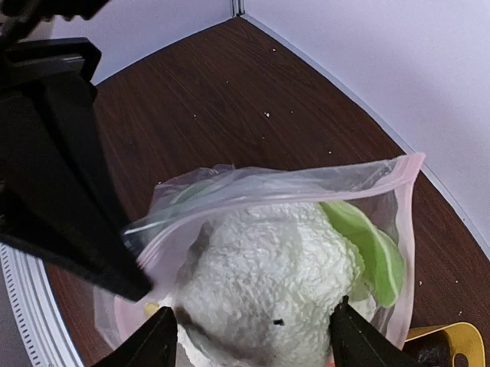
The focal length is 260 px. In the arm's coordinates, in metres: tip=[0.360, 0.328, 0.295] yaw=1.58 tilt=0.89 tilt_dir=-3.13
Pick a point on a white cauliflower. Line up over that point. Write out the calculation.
White cauliflower: at (268, 284)
Going straight down, the gripper lands at: (253, 320)
Gap right in the picture: about 0.006 m
Gap up in the picture: about 0.014 m
Picture right, in the arm's axes = (cos(yaw), sin(yaw)) = (cos(1.58), sin(1.58)) = (-0.009, 1.000)
Picture up, in the arm's axes = (-sin(yaw), cos(yaw)) = (-1.000, -0.009)
Move = gap right * picture right + gap up * picture up = 0.006 * (-0.009, 1.000) + 0.014 * (-1.000, -0.009) = (-0.014, 0.006) m
New position = tip + move = (0.360, 0.328) + (-0.014, 0.006) = (0.346, 0.334) m
Distance to move = sqrt((-0.014)^2 + 0.006^2) = 0.015 m
Lined up to begin with (within 0.02 m)? 0.015 < 0.02, so yes
